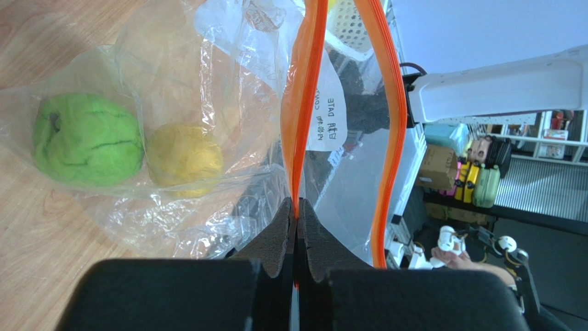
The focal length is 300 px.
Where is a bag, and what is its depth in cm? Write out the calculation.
Location: (487, 186)
Edges: (483, 207), (489, 168)
Size in pixels = √((489 - 483)² + (207 - 168)²) = 39 px
Real size ≈ 48.4 cm
Distance = focal length × real size / size in pixels = 300 × 48.4 / 39 = 372.3 cm
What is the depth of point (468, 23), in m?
0.62
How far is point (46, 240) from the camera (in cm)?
23.6
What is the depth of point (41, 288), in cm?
23.9
